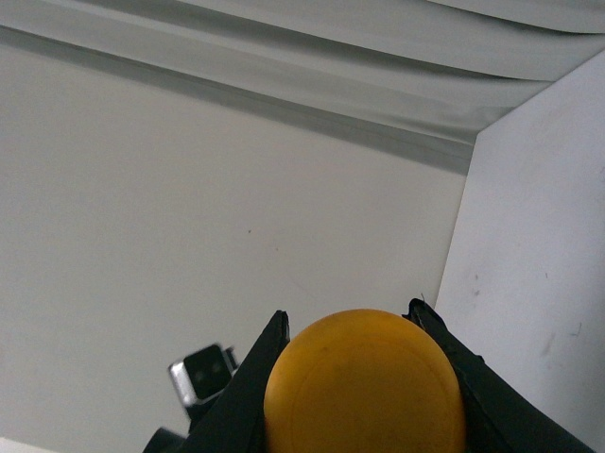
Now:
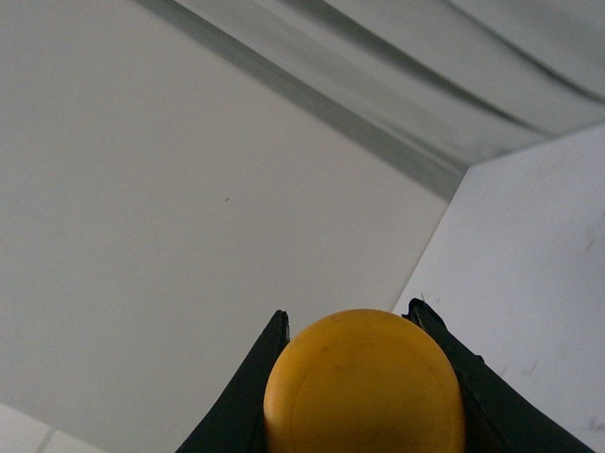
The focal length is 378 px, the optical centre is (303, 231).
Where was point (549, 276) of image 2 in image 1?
[576, 229]
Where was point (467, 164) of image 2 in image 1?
[474, 132]
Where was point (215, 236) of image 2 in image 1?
[246, 265]
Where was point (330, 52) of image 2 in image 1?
[304, 66]
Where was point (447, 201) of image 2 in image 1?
[464, 174]
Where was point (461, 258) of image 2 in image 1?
[489, 228]
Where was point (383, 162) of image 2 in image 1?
[389, 153]
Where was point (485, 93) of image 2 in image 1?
[464, 63]
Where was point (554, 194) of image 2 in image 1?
[564, 143]
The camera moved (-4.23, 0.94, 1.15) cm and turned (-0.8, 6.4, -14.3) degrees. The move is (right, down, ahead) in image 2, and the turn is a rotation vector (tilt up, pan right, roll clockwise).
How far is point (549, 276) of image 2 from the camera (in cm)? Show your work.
Same point in image 1: (576, 229)
Lens distortion: small
With the camera's turn undone = (576, 229) rotated by (0.8, -6.4, 14.3) degrees = (510, 282)
Shift in x = 510 - 549 = -39 px
Pixels from centre = 510 - 303 = 207 px
Depth = (focal length * move right - pixels from centre * move ahead) / shift = (378 * (-4.23) - 207 * 1.15) / (-39) = (-1598.94 - 238.05) / (-39) = -1836.99 / (-39) = 47.1 cm
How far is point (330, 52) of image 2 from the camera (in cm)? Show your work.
Same point in image 1: (304, 66)
Lens distortion: small
With the camera's turn undone = (304, 66) rotated by (0.8, -6.4, 14.3) degrees = (304, 60)
Shift in x = 304 - 330 = -26 px
Pixels from centre = 304 - 303 = 1 px
Depth = (focal length * move right - pixels from centre * move ahead) / shift = (378 * (-4.23) - 1 * 1.15) / (-26) = (-1598.94 - 1.15) / (-26) = -1600.09 / (-26) = 61.5 cm
